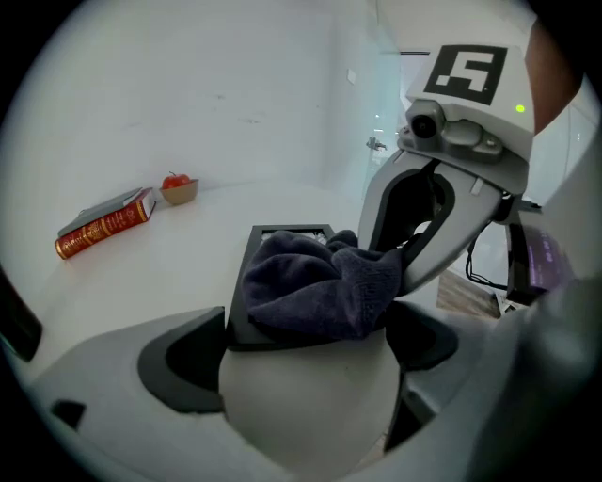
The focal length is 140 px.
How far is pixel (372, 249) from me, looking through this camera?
11.9 centimeters from the camera.
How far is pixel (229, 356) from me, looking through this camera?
7.5 centimeters from the camera.
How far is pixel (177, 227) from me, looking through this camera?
21.3 centimeters from the camera.
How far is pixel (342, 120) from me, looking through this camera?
67.0 centimeters from the camera.
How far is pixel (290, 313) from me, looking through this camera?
7.8 centimeters from the camera.
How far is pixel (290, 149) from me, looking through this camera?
57.9 centimeters from the camera.
